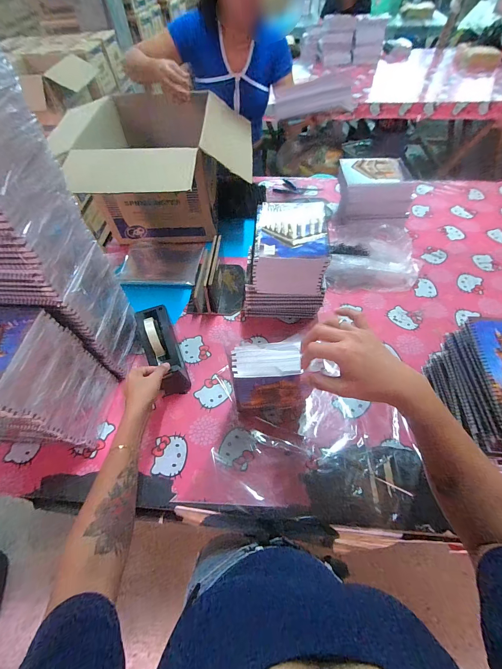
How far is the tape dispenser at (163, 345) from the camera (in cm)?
65.5
